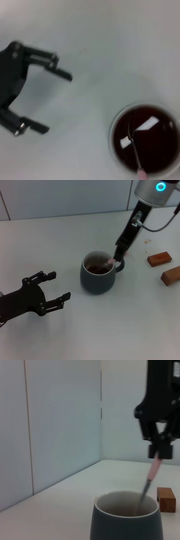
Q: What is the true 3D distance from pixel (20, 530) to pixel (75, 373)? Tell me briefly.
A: Straight line: 0.468 m.
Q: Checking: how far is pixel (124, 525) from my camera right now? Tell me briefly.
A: The camera is 0.233 m from pixel (124, 525).
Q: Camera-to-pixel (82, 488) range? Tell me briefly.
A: That's 0.578 m.
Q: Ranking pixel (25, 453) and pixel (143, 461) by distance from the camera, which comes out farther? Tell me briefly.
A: Pixel (143, 461) is farther.
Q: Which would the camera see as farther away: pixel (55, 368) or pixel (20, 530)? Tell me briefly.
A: It would be pixel (55, 368).
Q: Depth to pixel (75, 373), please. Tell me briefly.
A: Around 0.679 m.
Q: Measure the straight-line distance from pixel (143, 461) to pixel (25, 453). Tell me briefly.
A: It's about 0.469 m.
